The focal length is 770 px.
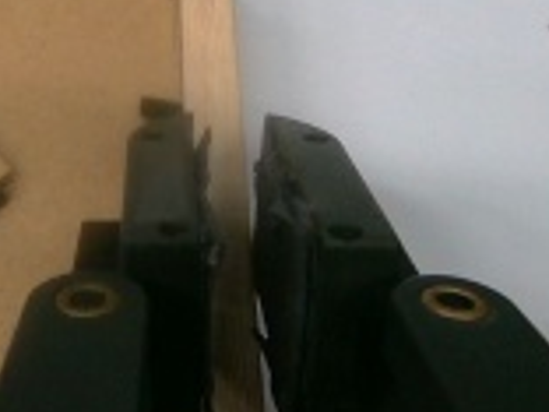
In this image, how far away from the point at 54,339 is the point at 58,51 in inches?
3.17

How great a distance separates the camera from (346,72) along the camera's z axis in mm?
161

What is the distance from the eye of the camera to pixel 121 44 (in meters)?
0.134

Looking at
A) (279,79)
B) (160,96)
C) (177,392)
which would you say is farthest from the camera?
(279,79)

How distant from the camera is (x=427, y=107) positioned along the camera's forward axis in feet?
0.520

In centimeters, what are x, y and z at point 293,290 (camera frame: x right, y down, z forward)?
(0.2, 0.9, 8.3)

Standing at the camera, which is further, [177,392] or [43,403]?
[177,392]

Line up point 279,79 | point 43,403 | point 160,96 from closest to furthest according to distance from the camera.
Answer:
point 43,403, point 160,96, point 279,79

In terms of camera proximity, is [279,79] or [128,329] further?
[279,79]

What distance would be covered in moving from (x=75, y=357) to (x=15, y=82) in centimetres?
7.8

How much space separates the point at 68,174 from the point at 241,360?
4.2cm

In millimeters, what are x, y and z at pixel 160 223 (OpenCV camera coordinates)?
(-12, 2, 79)

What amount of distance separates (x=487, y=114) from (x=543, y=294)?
0.037 metres

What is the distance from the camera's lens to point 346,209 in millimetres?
84

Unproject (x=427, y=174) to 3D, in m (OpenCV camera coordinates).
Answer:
(0.028, -0.006, 0.152)

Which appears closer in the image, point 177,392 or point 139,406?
point 139,406

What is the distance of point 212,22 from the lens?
12.8 cm

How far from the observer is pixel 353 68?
16.2 cm

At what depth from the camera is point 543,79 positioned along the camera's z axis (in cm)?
16.4

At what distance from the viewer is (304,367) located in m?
0.081

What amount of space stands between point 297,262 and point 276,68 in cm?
8.4

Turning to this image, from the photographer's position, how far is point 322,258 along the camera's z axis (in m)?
0.077
